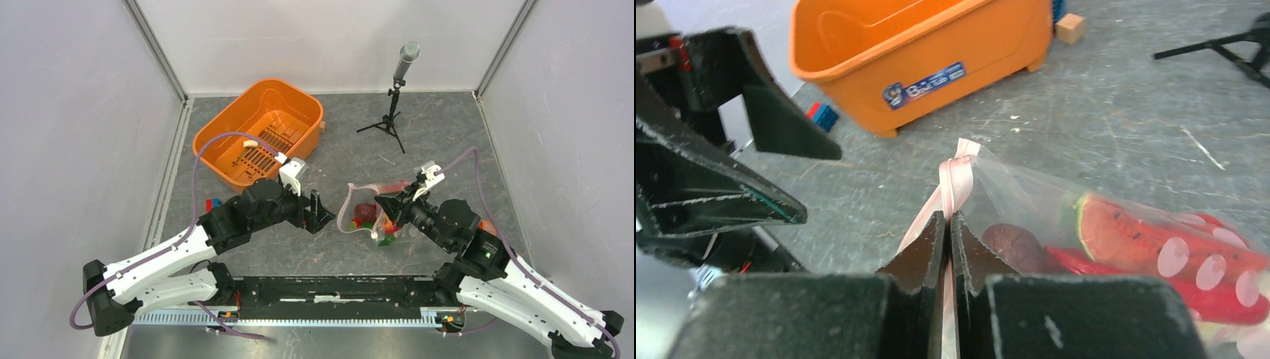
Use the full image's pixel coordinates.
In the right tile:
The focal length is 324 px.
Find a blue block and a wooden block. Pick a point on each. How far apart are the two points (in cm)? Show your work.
Blue block: pixel (826, 116), depth: about 59.5 cm
Wooden block: pixel (1070, 28), depth: about 48.7 cm
Offset in the image plane: about 42.5 cm
Depth offset = 59.5 - 48.7 = 10.8 cm
Total distance = sqrt(offset in the image plane^2 + depth offset^2) = sqrt(42.5^2 + 10.8^2) = 43.9 cm
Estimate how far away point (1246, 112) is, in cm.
37.1
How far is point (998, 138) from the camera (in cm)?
46.8
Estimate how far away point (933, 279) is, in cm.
7.5
